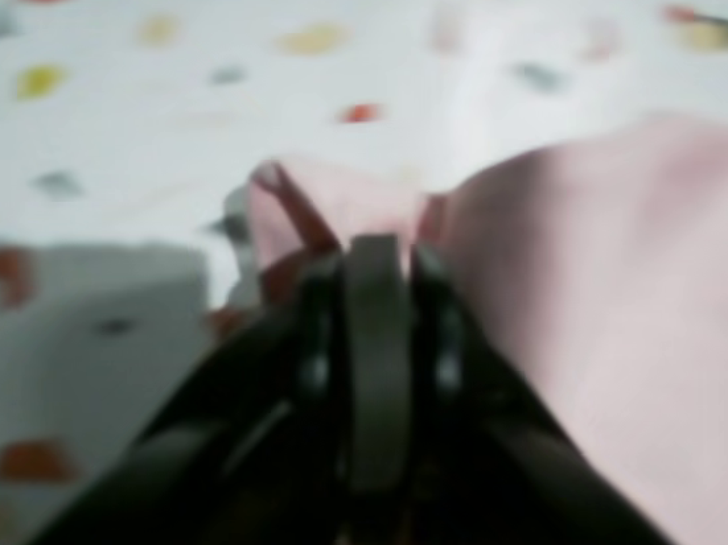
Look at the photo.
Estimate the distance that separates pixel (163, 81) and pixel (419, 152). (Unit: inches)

2.1 in

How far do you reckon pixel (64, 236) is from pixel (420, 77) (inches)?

2.9 in

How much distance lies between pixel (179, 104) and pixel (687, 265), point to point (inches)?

3.9 in

